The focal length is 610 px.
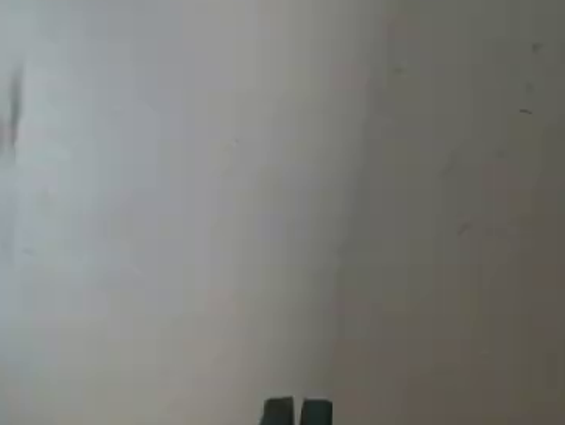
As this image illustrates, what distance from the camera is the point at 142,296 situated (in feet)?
2.011

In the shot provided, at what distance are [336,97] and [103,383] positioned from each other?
37.9cm

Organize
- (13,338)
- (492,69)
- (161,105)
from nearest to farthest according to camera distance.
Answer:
(492,69) → (161,105) → (13,338)

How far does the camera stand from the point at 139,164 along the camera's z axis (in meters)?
0.580

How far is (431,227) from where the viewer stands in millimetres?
559

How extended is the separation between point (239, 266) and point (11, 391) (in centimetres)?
28.7

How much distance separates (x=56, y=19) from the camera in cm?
55.5

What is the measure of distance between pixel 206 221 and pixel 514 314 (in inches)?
12.23

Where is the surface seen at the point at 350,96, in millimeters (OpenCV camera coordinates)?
(61, -104, 539)

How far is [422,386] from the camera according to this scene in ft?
1.969

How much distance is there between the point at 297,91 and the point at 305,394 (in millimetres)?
304

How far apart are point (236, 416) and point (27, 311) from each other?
23.8 cm

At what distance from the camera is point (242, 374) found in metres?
0.621

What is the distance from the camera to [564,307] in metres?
0.561

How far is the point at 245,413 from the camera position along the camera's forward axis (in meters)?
0.632

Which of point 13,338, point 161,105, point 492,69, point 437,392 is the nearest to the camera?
point 492,69

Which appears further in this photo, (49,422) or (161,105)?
(49,422)

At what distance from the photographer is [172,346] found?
62.3 centimetres

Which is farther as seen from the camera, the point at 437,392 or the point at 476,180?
the point at 437,392

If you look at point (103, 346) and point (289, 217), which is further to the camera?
point (103, 346)

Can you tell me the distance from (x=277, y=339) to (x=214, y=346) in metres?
0.064

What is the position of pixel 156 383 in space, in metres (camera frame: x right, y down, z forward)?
(-0.129, 0.177, 0.635)

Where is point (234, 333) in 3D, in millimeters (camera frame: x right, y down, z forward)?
(-47, 121, 611)
